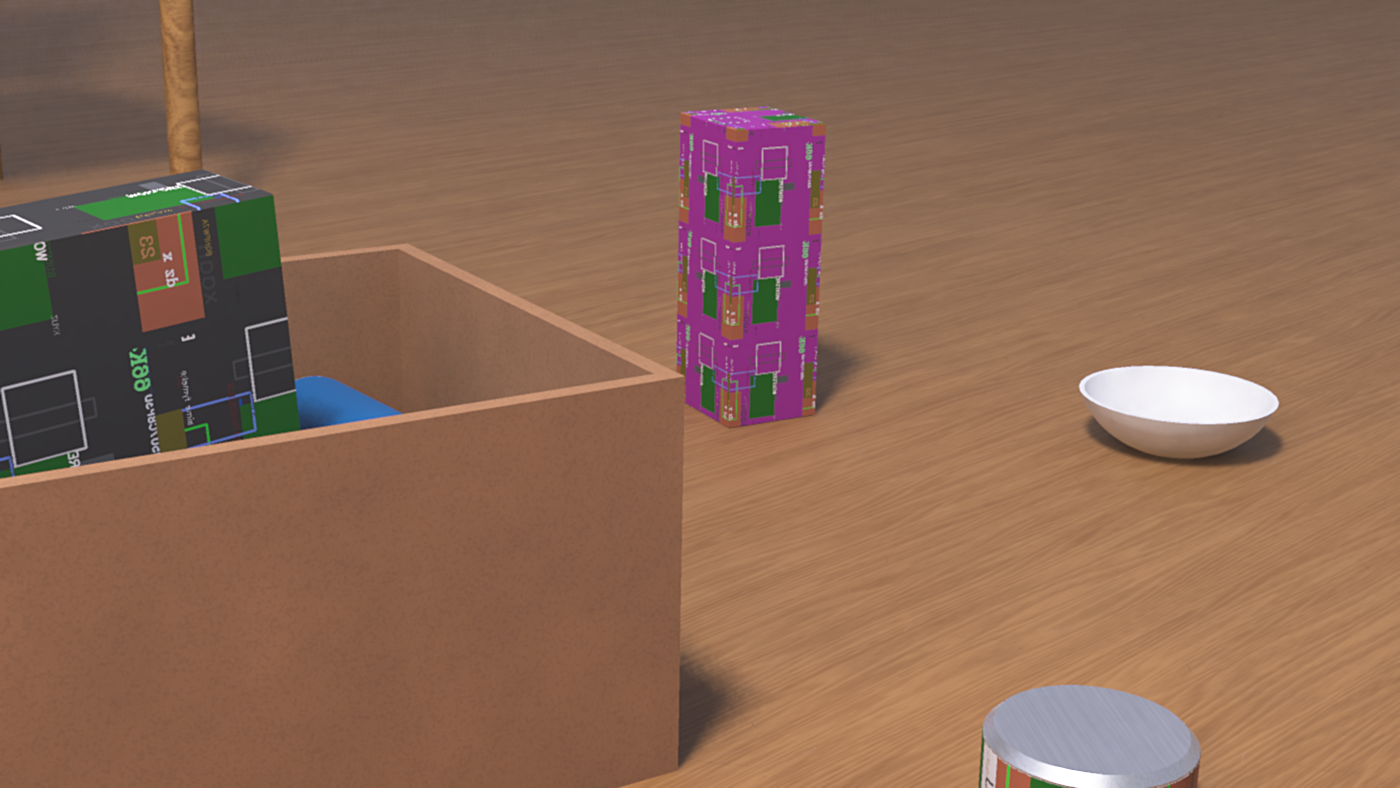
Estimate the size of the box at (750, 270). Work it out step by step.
Physical span ≈ 20.2 cm
Opposite edges: (748, 425), (753, 107)
Span in the image = sqrt((753 - 748)^2 + (425 - 107)^2) = 318 px
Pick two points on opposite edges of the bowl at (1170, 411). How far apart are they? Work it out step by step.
Physical span ≈ 10.8 cm
Opposite edges: (1087, 406), (1269, 418)
Span in the image = sqrt((1269 - 1087)^2 + (418 - 406)^2) = 182 px
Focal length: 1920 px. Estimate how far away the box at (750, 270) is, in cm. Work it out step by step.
Depth = focal length * physical span / span in the image = 1920 * 20.2 / 318 = 122.0 cm
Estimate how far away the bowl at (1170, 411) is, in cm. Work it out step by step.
Depth = focal length * physical span / span in the image = 1920 * 10.8 / 182 = 113.9 cm
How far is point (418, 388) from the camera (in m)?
0.942
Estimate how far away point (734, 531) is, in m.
1.051
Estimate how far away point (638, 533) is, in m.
0.749
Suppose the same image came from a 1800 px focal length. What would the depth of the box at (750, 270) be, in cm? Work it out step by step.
Depth = focal length * physical span / span in the image = 1800 * 20.2 / 318 = 114.3 cm
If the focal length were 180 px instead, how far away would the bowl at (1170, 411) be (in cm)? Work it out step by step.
Depth = focal length * physical span / span in the image = 180 * 10.8 / 182 = 10.7 cm
